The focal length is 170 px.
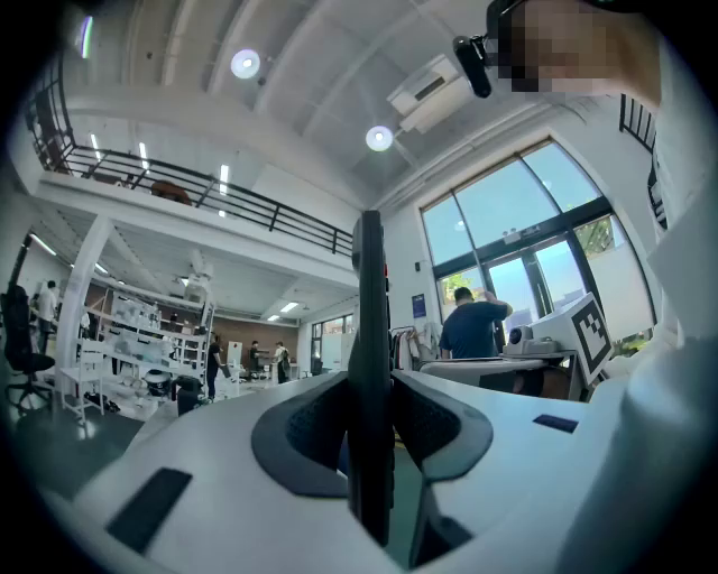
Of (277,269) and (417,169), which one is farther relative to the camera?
(417,169)

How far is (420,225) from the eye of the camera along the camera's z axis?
13.623ft

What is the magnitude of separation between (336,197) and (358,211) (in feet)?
2.724

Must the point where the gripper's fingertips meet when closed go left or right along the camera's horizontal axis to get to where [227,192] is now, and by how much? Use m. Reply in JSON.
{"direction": "left", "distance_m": 2.794}

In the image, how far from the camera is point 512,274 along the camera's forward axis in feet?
8.441

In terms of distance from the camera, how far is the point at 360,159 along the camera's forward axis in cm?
426.4

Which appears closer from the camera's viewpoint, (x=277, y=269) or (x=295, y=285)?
(x=277, y=269)

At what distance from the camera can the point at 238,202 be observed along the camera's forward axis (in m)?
2.707

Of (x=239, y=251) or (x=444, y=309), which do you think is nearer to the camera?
(x=239, y=251)

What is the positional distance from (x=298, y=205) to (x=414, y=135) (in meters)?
3.646

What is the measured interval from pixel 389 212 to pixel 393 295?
8.920 feet

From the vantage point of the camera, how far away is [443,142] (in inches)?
141.39

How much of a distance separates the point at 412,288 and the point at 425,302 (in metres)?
0.496

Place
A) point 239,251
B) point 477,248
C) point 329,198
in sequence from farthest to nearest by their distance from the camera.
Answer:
point 329,198 > point 477,248 > point 239,251

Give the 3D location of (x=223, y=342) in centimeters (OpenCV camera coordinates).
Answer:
(-596.2, 232.8, 585.5)

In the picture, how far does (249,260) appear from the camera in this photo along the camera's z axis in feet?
8.107

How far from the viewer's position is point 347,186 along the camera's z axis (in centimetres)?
472.0

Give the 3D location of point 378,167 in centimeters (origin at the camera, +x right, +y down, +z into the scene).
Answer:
(44.9, -364.7, 448.6)

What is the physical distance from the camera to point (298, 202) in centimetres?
369.4

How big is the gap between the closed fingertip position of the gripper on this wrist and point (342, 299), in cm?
552.9

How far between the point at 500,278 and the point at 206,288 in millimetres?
4973

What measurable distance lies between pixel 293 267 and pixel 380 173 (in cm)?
409.5

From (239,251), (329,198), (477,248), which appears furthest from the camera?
(329,198)

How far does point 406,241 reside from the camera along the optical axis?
431.0 cm

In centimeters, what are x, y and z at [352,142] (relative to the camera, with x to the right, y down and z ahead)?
(-31.2, -417.0, 398.5)

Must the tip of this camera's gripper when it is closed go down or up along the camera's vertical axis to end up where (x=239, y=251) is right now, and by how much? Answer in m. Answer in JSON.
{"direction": "up", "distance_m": 0.627}

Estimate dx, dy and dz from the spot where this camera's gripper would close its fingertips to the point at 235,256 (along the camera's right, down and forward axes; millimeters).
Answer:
(-2076, -568, 2217)
